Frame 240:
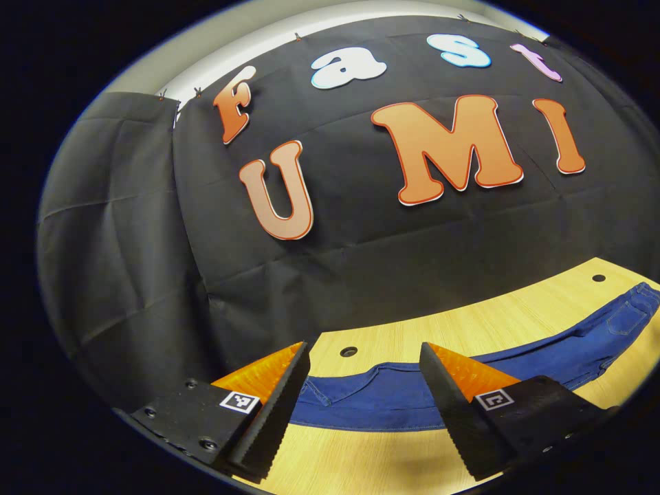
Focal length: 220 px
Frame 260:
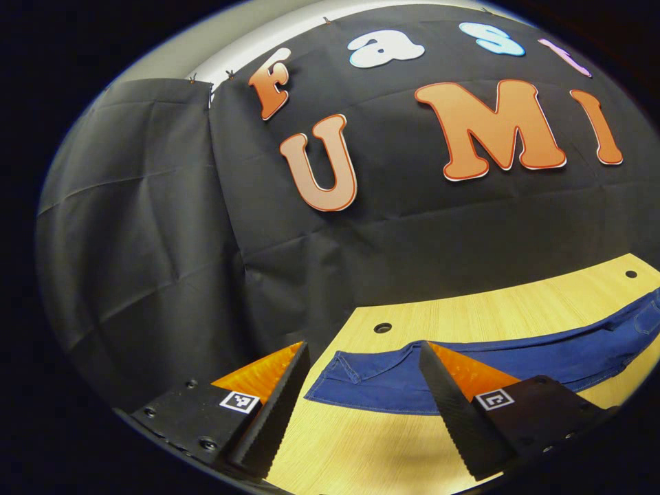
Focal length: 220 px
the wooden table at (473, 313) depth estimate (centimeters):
49.7
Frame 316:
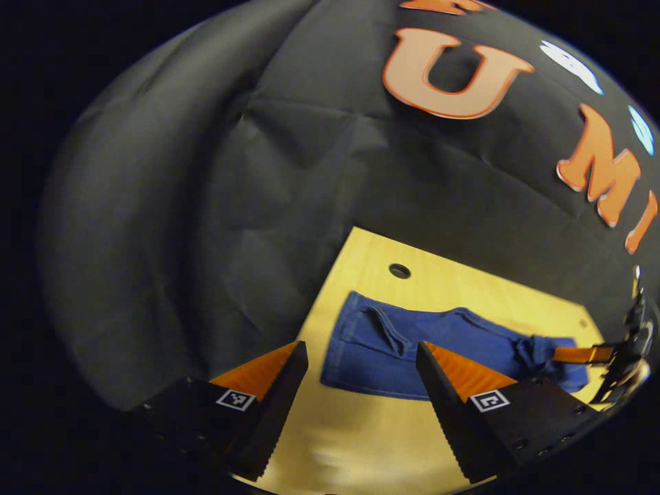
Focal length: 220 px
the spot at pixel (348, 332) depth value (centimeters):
30.4
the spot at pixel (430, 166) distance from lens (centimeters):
44.3
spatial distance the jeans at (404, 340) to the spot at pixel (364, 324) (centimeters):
7.0
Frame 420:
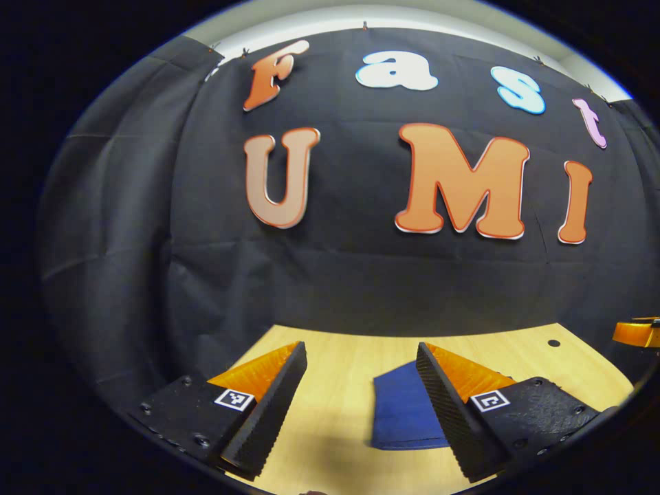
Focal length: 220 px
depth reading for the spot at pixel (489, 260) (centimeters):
37.3
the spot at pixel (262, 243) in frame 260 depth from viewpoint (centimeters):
82.1
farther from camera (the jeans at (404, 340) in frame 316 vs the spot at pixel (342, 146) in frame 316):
spot at pixel (342, 146) in frame 316
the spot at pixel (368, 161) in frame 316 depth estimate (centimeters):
48.2
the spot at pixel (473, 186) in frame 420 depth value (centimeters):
33.5
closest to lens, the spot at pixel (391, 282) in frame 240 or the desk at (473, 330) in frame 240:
desk at (473, 330) in frame 240
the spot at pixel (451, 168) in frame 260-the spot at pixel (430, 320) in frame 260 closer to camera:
spot at pixel (451, 168) in frame 260
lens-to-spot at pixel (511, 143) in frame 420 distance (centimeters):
27.1
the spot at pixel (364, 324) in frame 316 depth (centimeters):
32.3
